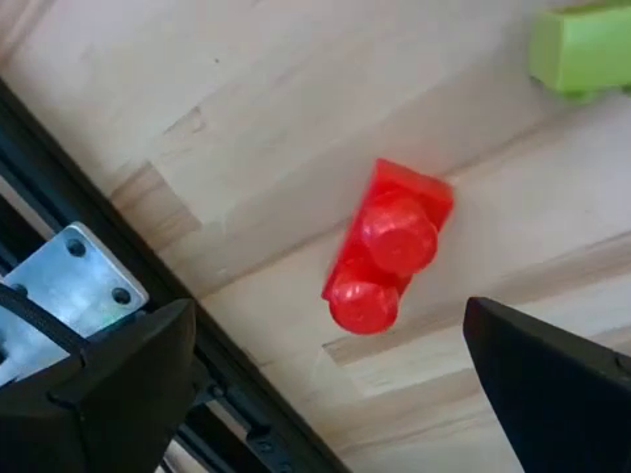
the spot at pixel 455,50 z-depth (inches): 5.8
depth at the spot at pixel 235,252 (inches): 8.1
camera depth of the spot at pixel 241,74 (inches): 6.5
